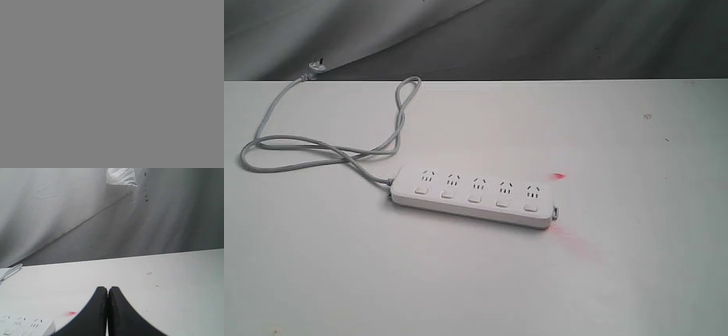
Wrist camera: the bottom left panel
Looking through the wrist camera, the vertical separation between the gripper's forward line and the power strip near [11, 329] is 20.0 centimetres down.
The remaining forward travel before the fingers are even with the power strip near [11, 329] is 22.0 centimetres.
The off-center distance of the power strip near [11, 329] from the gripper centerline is 18.4 centimetres to the left.
